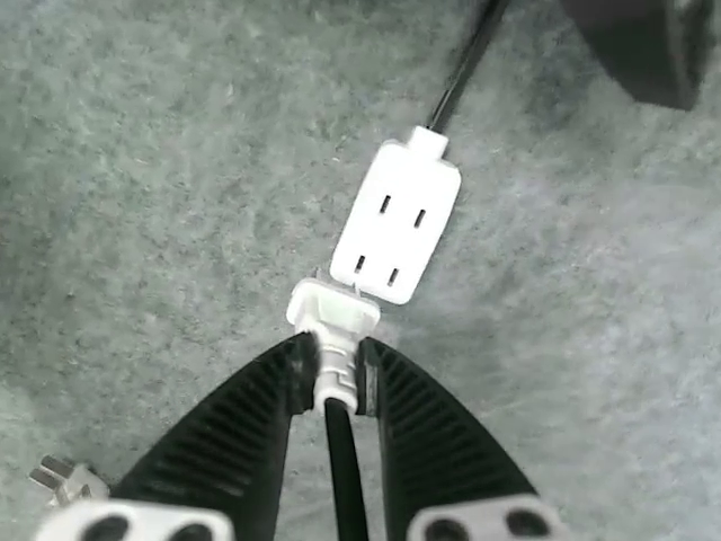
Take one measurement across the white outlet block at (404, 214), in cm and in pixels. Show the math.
Real span ≈ 3.0 cm
Edge pixels: (357, 195), (444, 230)
Span in the image = √((444 − 357)² + (230 − 195)²) = 94 px
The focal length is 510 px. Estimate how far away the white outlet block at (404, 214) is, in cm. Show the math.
Distance = focal length × real span ÷ span in the image = 510 × 3.0 ÷ 94 = 16.3 cm
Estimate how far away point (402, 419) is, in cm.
10.1
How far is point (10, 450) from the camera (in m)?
0.251
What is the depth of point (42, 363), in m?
0.224
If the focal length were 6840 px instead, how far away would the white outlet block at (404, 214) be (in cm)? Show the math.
Distance = focal length × real span ÷ span in the image = 6840 × 3.0 ÷ 94 = 218.3 cm
